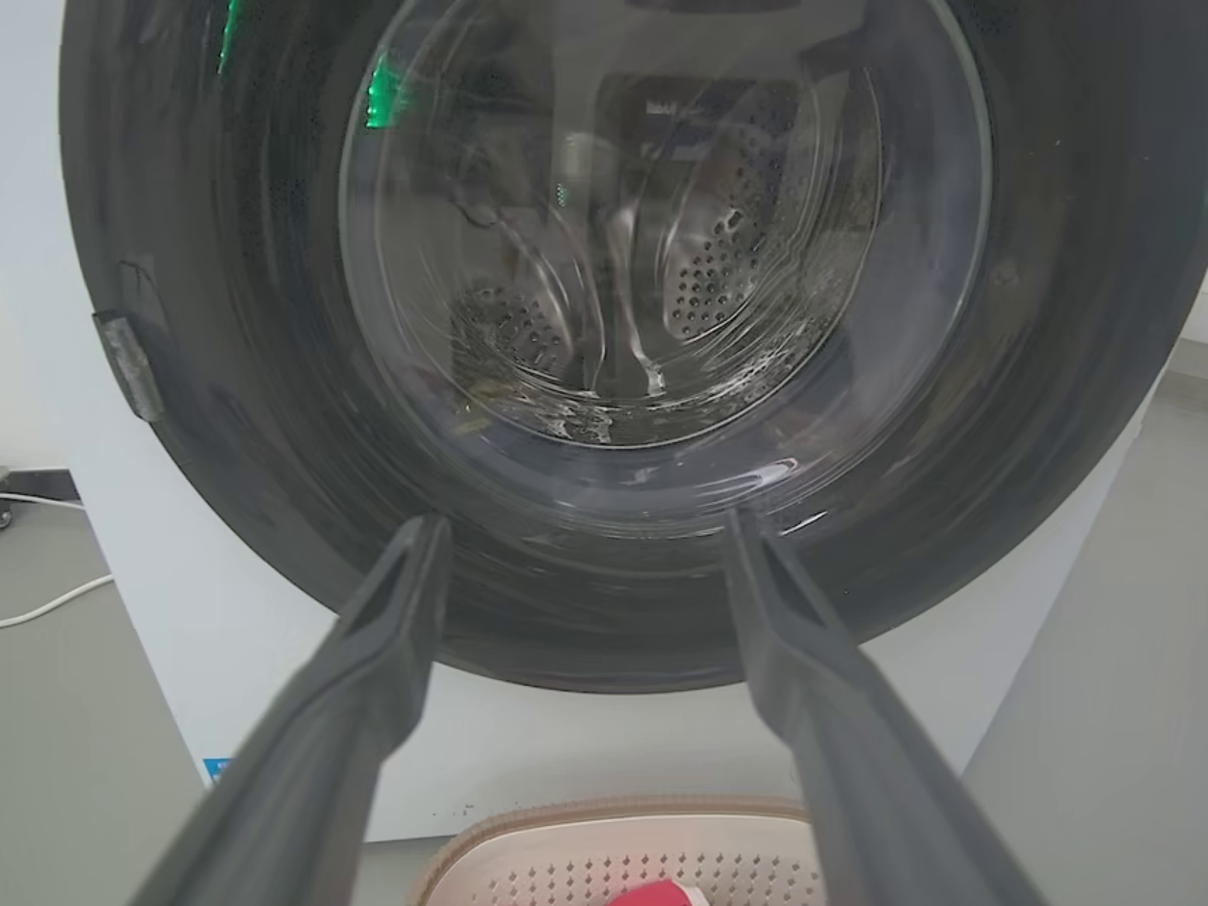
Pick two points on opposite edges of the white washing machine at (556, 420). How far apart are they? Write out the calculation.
Real span ≈ 54.0 cm
Opposite edges: (49, 420), (1138, 420)
Span in the image = 1138 - 49 = 1089 px
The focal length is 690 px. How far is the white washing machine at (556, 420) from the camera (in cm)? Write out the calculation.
Distance from the camera = focal length * real span / span in the image = 690 * 54.0 / 1089 = 34.2 cm
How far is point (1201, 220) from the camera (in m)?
0.292
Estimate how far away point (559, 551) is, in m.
0.386
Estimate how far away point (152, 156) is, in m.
0.254
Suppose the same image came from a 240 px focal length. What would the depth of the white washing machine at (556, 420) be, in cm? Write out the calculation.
Distance from the camera = focal length * real span / span in the image = 240 * 54.0 / 1089 = 11.9 cm
